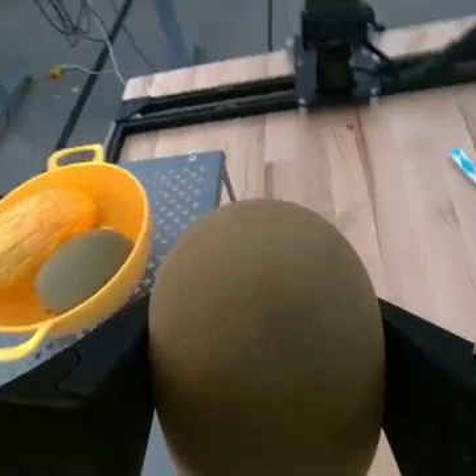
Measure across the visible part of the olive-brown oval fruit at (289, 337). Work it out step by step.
True size ≈ 4.3 cm
Opposite edges: (150, 337), (382, 337)
Apparent size = 382 - 150 = 232 px
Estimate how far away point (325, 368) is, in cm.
7.1
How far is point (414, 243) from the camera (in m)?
0.49
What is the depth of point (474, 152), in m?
0.55
